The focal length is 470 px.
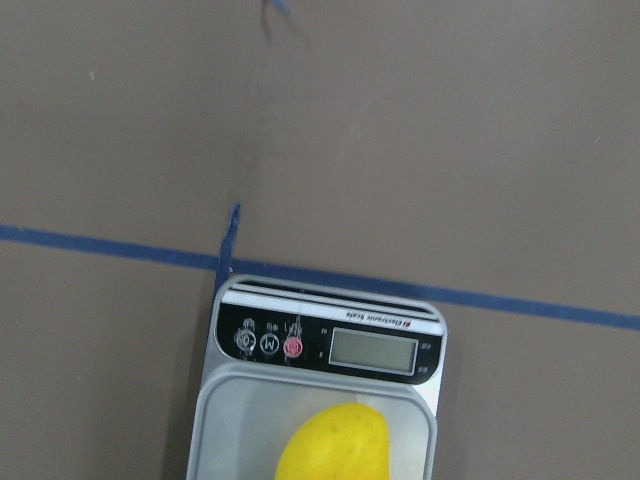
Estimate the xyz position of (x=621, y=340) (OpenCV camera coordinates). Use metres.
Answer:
(0.208, 0.068, 0.320)

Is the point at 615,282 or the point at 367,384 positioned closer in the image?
the point at 367,384

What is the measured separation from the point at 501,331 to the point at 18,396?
12.56 inches

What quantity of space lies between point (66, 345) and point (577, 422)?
34.4 cm

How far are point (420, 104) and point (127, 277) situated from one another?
0.227 metres

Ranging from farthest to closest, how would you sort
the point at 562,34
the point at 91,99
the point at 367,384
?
the point at 562,34
the point at 91,99
the point at 367,384

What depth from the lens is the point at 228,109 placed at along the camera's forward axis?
30.9cm

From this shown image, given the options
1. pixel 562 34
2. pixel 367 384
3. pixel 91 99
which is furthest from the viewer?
pixel 562 34

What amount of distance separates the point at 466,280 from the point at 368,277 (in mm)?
67

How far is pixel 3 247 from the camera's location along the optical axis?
29.9 cm

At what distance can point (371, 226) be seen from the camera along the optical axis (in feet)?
1.023

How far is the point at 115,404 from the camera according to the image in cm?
29.9

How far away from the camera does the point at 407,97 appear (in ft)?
1.039

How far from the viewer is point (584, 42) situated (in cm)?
32.6

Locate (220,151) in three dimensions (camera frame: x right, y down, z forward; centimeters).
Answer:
(-6.6, -6.0, 30.8)

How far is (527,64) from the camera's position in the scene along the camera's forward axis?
1.059 ft

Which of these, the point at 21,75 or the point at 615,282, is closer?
the point at 21,75

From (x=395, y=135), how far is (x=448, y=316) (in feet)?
0.418

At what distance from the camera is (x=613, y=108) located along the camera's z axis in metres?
0.326

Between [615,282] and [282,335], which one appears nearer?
[282,335]

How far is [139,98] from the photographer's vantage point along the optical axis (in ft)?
1.002

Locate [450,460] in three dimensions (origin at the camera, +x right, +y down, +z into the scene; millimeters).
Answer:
(87, 145, 310)
